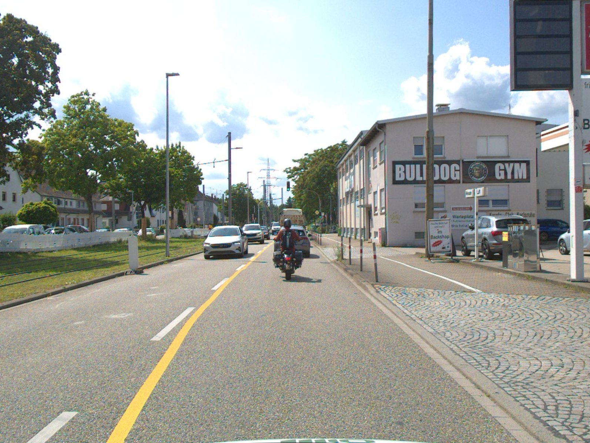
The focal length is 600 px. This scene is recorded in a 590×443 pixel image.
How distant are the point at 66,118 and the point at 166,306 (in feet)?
133

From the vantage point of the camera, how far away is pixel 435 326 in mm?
8782

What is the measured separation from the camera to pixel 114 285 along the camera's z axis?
50.5 feet

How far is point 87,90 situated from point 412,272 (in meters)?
37.6

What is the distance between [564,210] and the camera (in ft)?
156

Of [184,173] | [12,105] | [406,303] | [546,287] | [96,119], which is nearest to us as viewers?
[406,303]

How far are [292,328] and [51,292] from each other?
7.35m

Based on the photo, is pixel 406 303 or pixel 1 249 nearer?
pixel 406 303

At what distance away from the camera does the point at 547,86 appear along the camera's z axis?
43.4 feet

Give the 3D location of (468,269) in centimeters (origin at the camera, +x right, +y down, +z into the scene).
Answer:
(506, 134, 1735)

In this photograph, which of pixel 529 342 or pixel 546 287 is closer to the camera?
pixel 529 342

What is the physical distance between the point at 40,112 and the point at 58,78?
8.62ft

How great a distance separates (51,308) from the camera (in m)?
10.8

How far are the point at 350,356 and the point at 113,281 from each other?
1147 cm

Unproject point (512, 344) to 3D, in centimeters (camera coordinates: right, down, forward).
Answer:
(269, 144, 735)

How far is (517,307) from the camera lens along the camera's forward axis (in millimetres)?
10183

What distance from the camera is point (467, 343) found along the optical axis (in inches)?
292

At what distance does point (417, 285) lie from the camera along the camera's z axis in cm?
1383

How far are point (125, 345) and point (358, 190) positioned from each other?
45173 mm

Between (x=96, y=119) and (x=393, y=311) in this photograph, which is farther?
(x=96, y=119)

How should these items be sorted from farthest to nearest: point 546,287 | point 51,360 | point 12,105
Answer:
point 12,105 > point 546,287 > point 51,360

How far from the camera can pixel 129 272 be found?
19.5 metres

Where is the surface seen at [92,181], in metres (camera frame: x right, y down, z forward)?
(-14.94, -2.79, 43.91)
